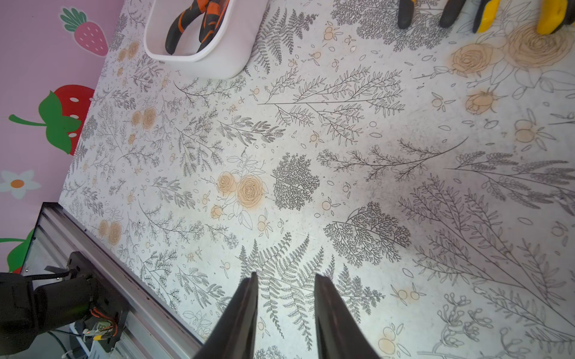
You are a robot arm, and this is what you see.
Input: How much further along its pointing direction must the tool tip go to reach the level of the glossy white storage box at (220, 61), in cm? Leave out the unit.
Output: 22.3
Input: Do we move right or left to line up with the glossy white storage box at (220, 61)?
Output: left
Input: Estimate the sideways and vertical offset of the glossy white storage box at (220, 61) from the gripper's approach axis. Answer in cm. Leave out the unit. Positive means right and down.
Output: -8.1, -9.5
